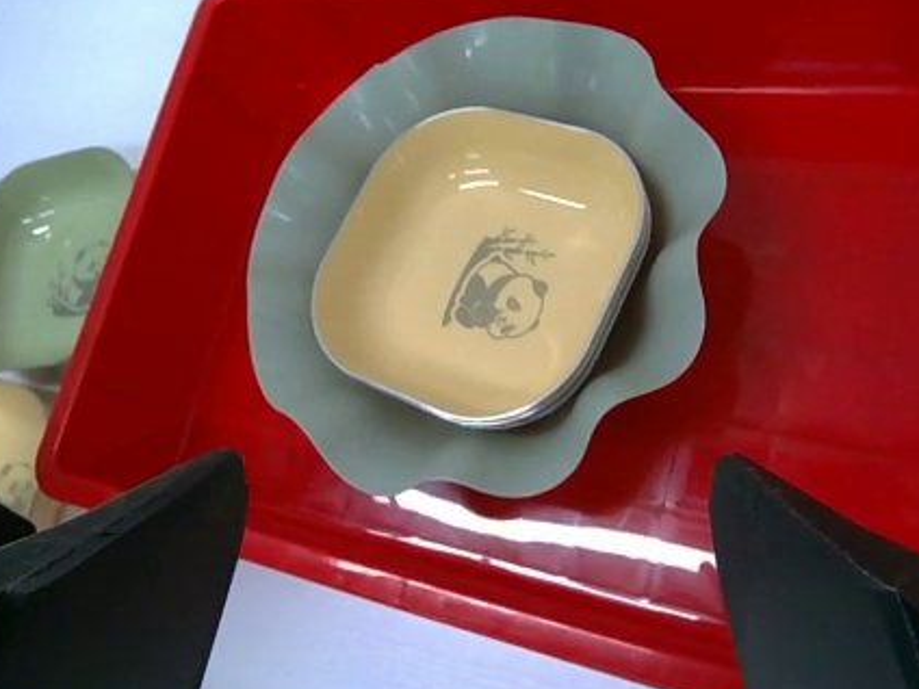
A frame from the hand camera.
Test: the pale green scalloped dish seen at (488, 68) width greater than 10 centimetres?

yep

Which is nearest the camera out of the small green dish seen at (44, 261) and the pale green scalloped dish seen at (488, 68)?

pale green scalloped dish

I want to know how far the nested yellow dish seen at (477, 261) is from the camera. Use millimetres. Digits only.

406

